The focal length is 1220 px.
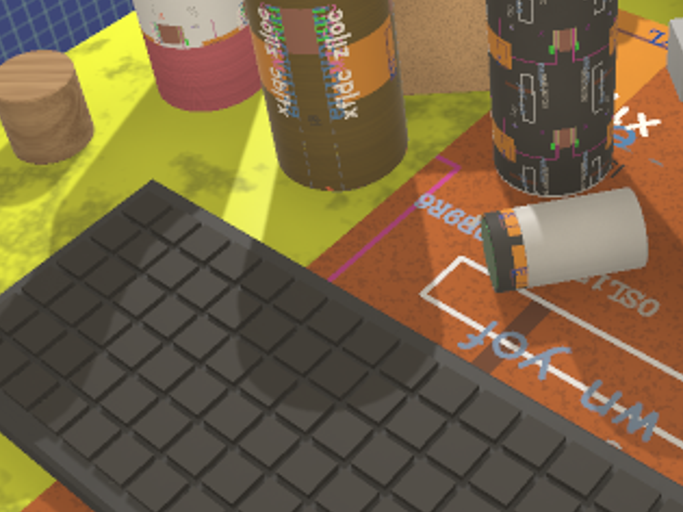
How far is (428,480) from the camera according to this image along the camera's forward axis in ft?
1.399

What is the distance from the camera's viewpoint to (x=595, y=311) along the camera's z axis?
489 millimetres

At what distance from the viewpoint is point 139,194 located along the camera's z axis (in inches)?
21.85

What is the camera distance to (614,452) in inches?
16.87

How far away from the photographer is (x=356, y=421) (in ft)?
1.468

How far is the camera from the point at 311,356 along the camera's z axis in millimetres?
472

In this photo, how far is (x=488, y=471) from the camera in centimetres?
42.6

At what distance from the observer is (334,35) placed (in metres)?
0.491

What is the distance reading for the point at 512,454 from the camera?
0.432 meters
